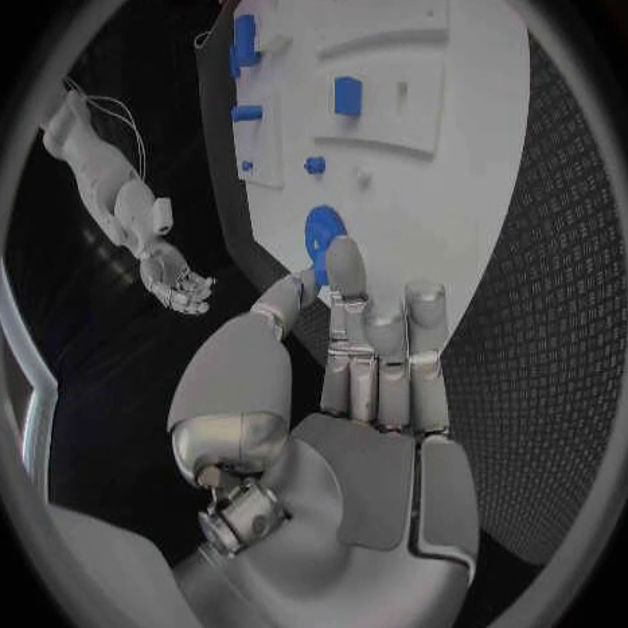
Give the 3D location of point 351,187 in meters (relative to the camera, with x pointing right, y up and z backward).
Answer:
(0.033, 0.089, -0.143)

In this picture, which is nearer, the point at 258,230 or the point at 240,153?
the point at 240,153

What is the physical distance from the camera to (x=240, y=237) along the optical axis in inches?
18.22

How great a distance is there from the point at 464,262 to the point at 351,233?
10.1cm

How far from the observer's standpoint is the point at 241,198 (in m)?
0.352

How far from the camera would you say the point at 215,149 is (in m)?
0.381

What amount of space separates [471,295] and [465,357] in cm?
4.6

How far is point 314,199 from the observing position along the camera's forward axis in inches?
7.28

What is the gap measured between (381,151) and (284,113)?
0.424 feet

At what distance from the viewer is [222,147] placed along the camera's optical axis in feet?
1.115

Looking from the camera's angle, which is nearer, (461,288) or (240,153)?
(461,288)

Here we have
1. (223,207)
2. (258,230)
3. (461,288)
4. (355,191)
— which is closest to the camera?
(461,288)

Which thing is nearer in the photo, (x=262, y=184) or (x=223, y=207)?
(x=262, y=184)

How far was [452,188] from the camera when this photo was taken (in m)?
0.083

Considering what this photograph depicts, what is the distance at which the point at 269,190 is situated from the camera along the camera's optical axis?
24.6 centimetres

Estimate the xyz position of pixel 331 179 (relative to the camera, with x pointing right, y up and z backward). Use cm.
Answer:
(1.7, 10.4, -15.5)

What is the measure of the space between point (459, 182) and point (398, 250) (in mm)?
64

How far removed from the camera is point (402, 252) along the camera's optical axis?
0.131m

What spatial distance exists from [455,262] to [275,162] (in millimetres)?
215

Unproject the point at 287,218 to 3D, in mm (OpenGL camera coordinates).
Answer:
(-38, 109, -242)

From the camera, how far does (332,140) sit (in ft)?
0.438

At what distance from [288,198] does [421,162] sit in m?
0.172

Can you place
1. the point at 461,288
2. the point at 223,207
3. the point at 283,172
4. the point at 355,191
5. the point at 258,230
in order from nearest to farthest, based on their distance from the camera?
the point at 461,288 → the point at 355,191 → the point at 283,172 → the point at 258,230 → the point at 223,207
